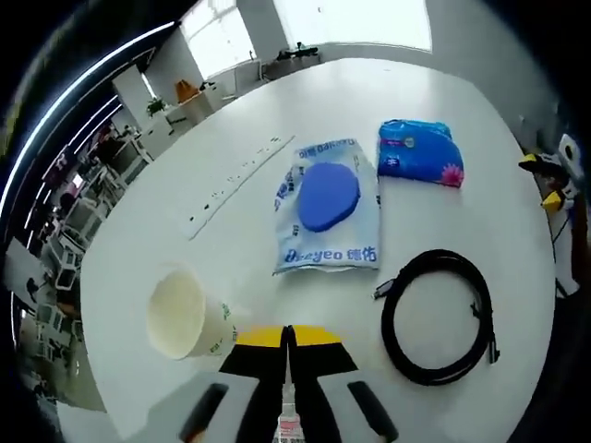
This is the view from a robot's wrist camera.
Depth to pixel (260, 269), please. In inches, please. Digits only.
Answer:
9.0
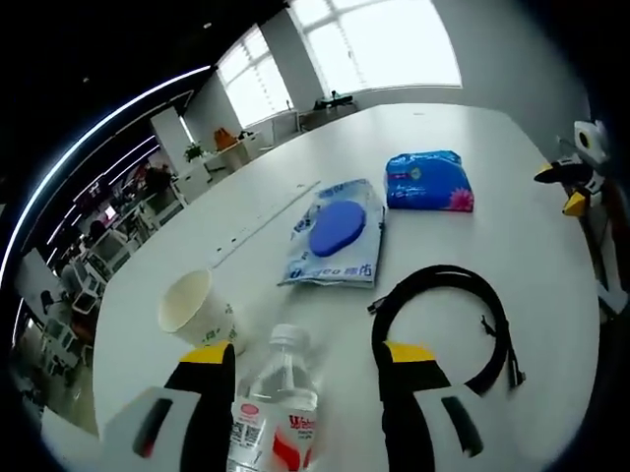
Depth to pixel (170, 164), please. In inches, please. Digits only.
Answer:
161.0
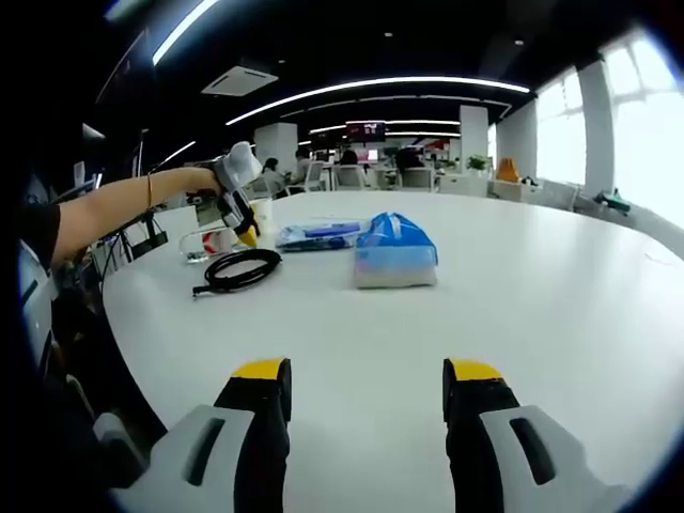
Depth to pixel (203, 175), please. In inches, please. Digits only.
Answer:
13.0
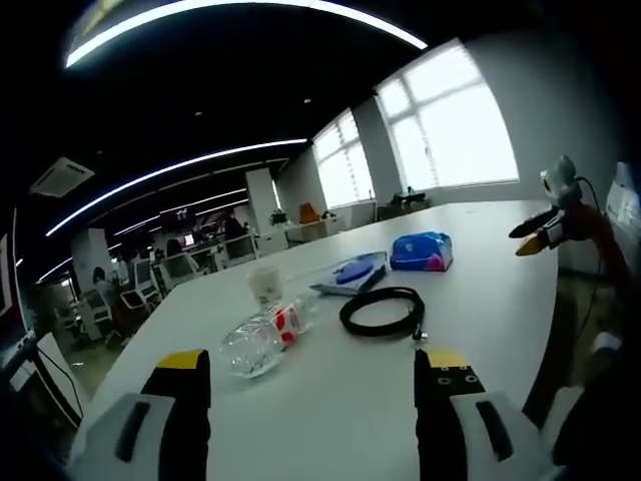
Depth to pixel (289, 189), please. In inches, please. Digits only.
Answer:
233.9
